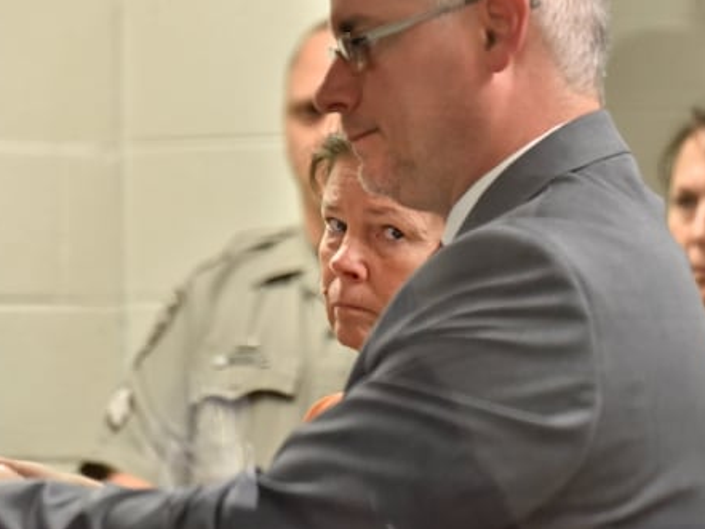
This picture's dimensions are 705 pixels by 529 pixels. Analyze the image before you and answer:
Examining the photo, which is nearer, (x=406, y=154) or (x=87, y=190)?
(x=406, y=154)

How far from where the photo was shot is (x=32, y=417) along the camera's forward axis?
19.0 feet

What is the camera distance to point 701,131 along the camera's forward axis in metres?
5.53

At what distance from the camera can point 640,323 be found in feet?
8.24

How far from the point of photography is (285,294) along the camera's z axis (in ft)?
16.8

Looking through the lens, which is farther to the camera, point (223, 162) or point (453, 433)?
point (223, 162)

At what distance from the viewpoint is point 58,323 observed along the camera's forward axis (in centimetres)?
581

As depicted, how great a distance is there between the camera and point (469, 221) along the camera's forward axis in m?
2.72

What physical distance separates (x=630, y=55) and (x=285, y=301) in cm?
108

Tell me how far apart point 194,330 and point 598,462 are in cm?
283

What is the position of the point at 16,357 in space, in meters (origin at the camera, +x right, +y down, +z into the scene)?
(-0.54, 0.15, 5.76)

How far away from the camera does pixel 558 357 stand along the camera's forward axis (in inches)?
94.9

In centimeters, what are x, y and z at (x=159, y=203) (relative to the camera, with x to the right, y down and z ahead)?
(-32, -10, 587)

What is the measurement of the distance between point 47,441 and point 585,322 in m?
3.40

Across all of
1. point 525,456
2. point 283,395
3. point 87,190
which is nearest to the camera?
point 525,456

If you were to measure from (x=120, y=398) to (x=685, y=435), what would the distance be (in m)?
2.79

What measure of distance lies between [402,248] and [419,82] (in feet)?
2.67

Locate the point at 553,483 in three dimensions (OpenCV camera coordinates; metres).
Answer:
(0.13, 0.15, 2.40)

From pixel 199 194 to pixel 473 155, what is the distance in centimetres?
312

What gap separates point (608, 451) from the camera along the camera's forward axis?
7.98ft

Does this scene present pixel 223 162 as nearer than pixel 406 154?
No

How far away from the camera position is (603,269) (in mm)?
2495

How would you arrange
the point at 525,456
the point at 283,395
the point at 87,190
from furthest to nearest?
the point at 87,190, the point at 283,395, the point at 525,456
